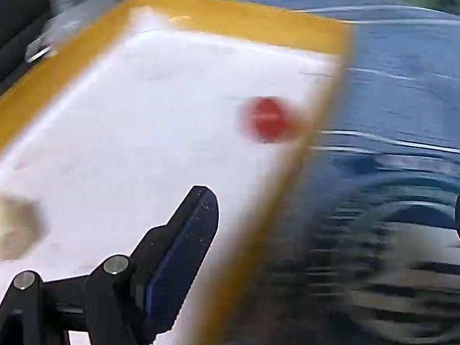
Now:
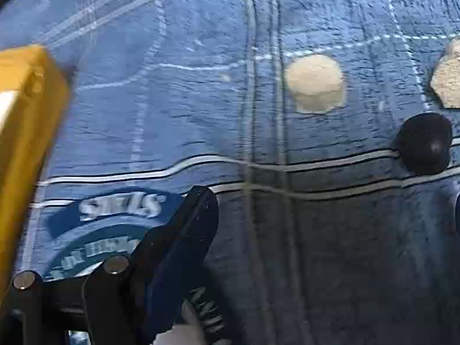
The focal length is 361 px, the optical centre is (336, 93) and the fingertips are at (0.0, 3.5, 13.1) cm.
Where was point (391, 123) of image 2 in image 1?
out of view
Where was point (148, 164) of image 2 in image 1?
[444, 142]
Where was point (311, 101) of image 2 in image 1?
out of view
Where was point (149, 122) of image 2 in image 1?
[436, 113]
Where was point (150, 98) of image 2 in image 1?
[432, 96]
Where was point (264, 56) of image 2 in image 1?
out of view
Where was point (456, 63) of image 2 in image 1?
out of view
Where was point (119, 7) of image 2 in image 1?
[381, 17]
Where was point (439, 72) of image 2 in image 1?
out of view
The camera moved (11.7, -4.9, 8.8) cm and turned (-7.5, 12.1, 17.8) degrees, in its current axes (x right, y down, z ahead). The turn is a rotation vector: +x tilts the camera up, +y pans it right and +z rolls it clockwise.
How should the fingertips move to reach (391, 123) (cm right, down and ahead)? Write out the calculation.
In image 1: out of view, so can't triangulate
Estimated depth ≈ 16.1 cm
Right of the camera = (x - centre x) * depth / focal length = (391 - 336) * 16.1 / 361 = 2.5 cm
Down from the camera = (y - centre y) * depth / focal length = (123 - 93) * 16.1 / 361 = 1.3 cm
Offset = (right, down, depth) - fingertips = (2.5, 1.3, 16.1) - (0.0, 3.5, 13.1) = (2.5, -2.2, 3.0) cm
Between the fingers? no
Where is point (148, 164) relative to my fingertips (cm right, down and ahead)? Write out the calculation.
In image 1: (444, 142)
Lens distortion: too large to triangulate
Estimated depth ≈ 15.7 cm
Right of the camera ≈ -9.2 cm
Down from the camera ≈ 3.4 cm
Offset = (right, down, depth) - fingertips = (-9.2, 3.4, 15.7) - (0.0, 3.5, 13.1) = (-9.2, -0.1, 2.6) cm
Between the fingers? no
